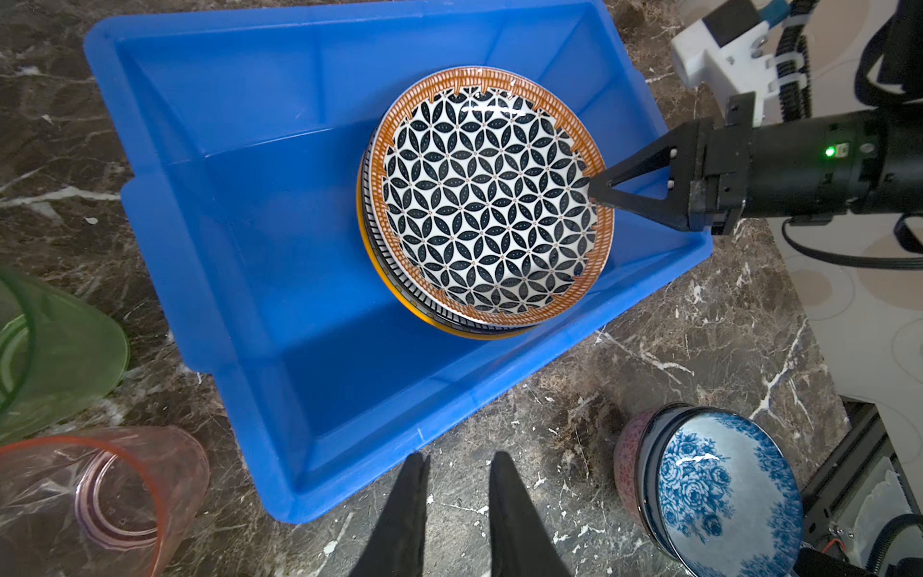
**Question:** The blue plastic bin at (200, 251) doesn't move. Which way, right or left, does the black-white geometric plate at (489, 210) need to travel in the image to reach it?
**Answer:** left

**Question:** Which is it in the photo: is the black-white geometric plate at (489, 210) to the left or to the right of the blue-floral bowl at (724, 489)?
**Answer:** left

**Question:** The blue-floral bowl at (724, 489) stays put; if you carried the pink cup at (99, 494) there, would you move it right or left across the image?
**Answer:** right

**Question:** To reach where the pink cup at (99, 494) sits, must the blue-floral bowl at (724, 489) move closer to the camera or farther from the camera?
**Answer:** closer

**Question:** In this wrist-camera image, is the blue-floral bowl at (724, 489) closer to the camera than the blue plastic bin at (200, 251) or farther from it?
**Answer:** farther

